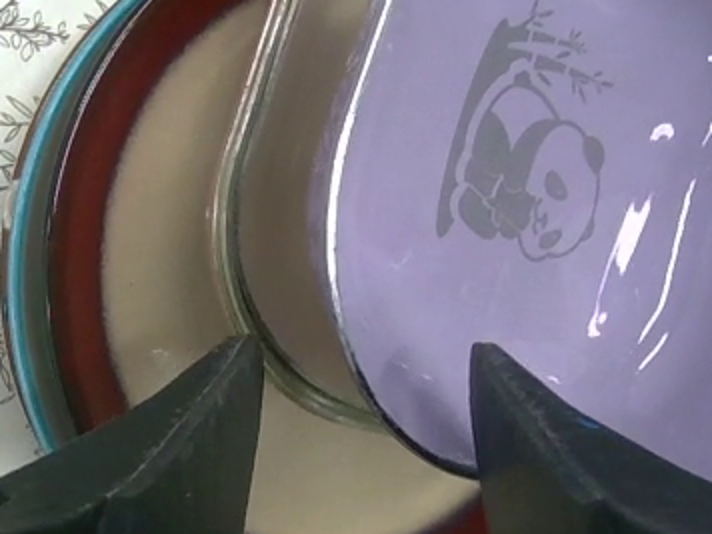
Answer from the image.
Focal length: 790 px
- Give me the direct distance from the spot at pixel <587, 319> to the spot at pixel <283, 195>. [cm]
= 8.5
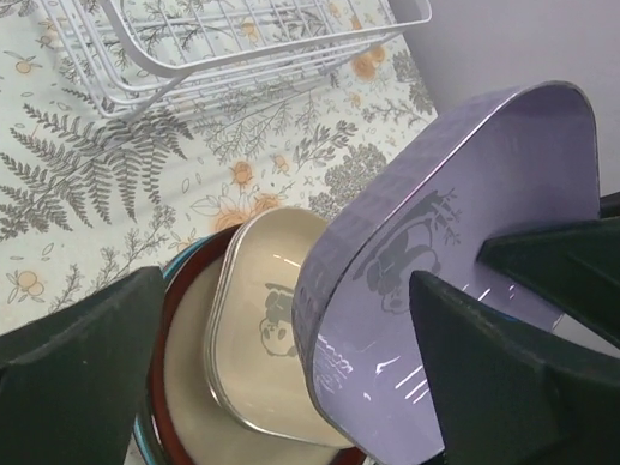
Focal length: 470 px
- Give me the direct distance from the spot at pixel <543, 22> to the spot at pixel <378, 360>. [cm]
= 50.5
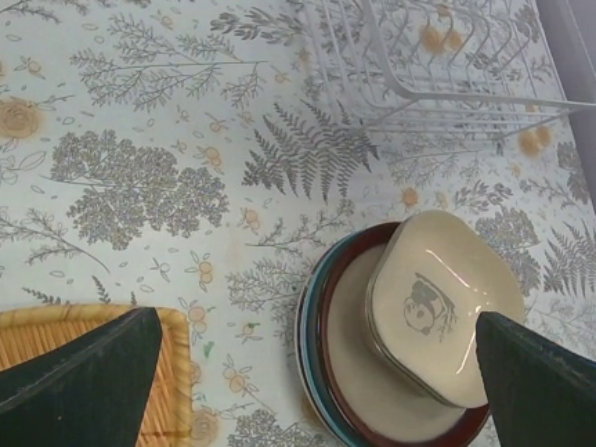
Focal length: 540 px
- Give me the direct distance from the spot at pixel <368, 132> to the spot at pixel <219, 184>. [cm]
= 17.8
